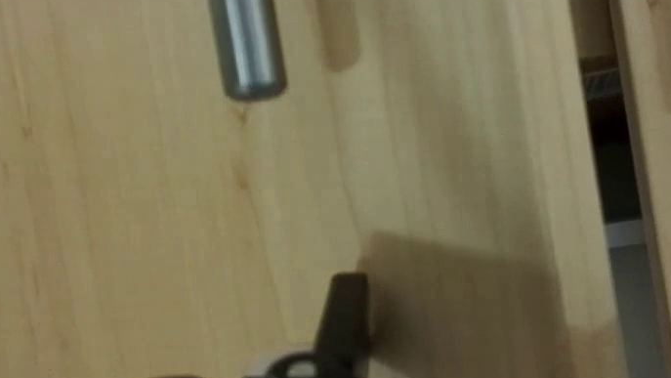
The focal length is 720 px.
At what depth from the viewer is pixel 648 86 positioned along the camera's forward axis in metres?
0.38

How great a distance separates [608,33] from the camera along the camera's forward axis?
40.1 centimetres

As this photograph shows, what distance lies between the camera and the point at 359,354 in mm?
130

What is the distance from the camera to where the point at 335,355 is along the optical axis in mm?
123
